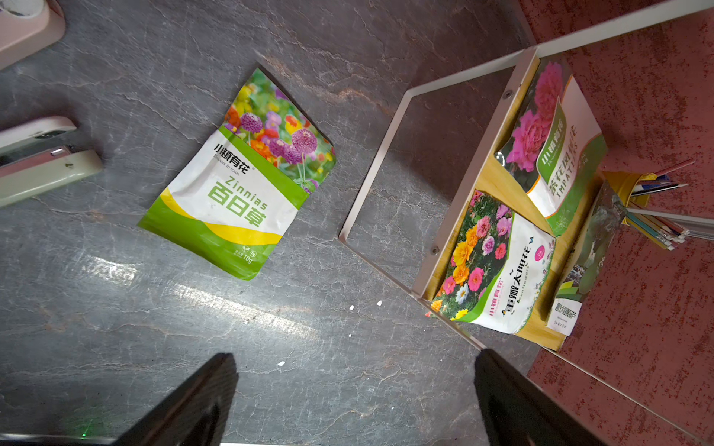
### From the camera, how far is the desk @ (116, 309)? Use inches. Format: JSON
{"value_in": 9.5}

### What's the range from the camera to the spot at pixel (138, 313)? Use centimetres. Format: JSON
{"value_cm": 24.9}

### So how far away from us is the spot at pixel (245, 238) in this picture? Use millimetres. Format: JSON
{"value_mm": 274}

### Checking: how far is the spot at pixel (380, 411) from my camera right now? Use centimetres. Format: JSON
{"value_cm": 44.7}

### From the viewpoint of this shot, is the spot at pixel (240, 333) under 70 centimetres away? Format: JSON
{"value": true}

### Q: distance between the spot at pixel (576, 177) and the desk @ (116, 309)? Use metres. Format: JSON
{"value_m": 0.466}

